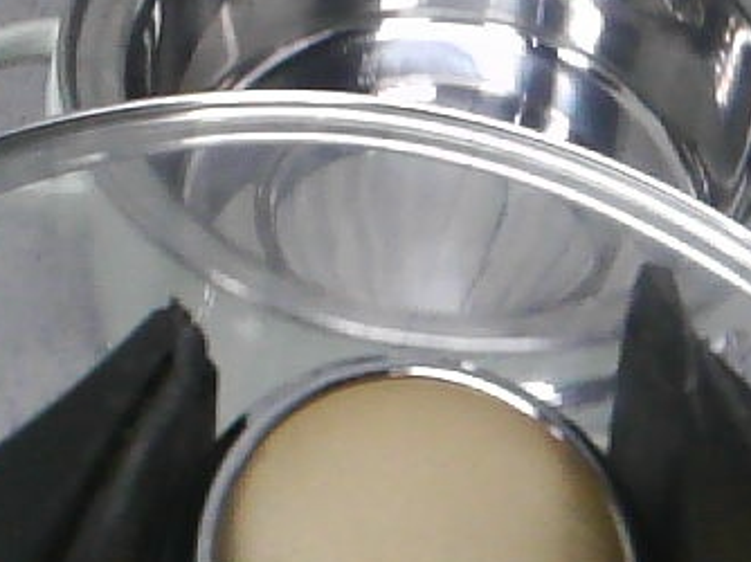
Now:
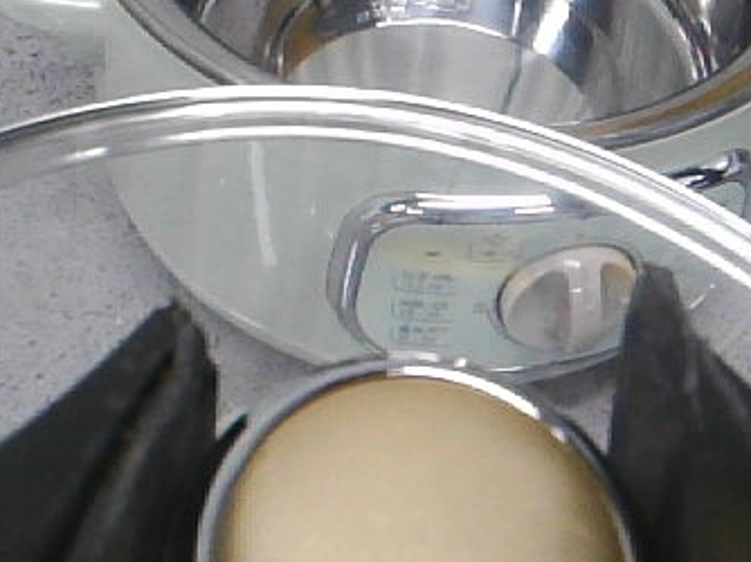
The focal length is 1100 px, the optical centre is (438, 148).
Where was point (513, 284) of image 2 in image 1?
hidden
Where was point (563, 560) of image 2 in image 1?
moved
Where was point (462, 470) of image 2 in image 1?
moved
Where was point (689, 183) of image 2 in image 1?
hidden
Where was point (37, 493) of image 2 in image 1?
on the gripper
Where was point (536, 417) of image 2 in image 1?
on the gripper
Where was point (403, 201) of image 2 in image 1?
hidden
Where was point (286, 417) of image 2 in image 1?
on the gripper
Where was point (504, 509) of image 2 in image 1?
moved
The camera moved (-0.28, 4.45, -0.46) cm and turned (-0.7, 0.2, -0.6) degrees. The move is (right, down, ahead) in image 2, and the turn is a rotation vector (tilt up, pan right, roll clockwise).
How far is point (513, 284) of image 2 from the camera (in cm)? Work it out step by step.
Match in image 1: hidden, so can't triangulate
Depth ≈ 29.2 cm
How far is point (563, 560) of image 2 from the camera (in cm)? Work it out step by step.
Match in image 1: it moved, so can't triangulate
Depth ≈ 9.5 cm
